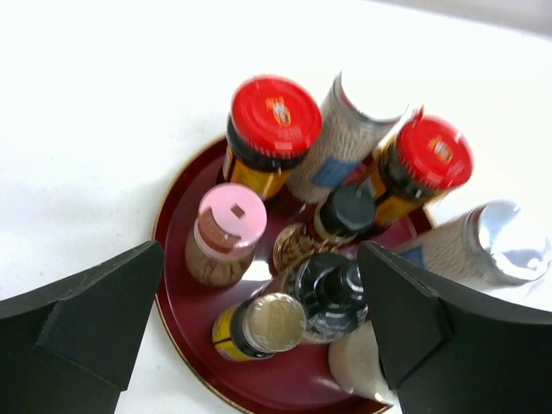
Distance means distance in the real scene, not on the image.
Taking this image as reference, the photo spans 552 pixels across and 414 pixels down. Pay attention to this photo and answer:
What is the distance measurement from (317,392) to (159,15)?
0.468 metres

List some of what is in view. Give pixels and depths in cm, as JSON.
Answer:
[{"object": "slim yellow bottle", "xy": [259, 326], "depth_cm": 16.3}, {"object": "pink-capped jar", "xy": [226, 233], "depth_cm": 22.2}]

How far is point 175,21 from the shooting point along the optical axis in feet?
1.403

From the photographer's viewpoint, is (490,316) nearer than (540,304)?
Yes

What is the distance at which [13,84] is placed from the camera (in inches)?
13.46

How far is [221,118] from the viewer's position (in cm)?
38.8

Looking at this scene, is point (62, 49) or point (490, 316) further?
point (62, 49)

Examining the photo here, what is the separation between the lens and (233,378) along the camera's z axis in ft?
0.939

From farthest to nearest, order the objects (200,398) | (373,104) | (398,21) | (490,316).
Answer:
(398,21) → (200,398) → (373,104) → (490,316)

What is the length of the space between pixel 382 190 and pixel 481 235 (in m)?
0.089

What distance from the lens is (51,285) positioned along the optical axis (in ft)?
0.313

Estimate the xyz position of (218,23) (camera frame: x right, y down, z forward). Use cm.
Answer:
(-6.8, -25.1, 44.4)

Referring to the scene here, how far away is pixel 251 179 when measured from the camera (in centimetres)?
27.1

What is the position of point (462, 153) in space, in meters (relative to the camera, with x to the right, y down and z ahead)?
(0.154, -0.047, 0.266)

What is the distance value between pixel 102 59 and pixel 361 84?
30.2cm

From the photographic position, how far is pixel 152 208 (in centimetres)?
32.9

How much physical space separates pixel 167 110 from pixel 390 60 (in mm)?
342

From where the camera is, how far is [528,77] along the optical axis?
22.83 inches
